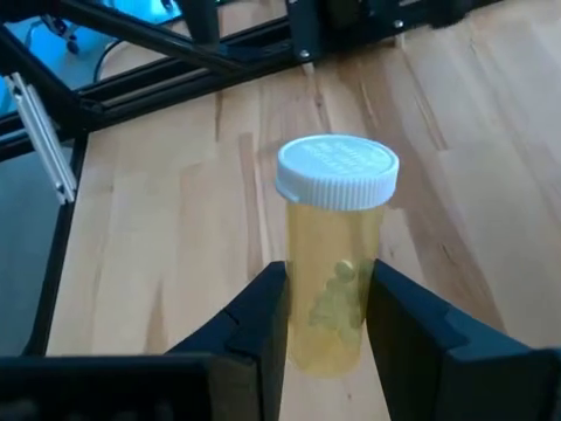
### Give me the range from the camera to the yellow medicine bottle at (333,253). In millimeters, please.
85

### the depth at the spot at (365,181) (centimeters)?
7.5

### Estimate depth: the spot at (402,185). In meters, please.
0.340

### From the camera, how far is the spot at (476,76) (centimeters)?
37.1

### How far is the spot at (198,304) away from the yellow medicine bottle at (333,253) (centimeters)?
28.4

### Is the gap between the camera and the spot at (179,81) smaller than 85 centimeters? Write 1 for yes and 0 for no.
1

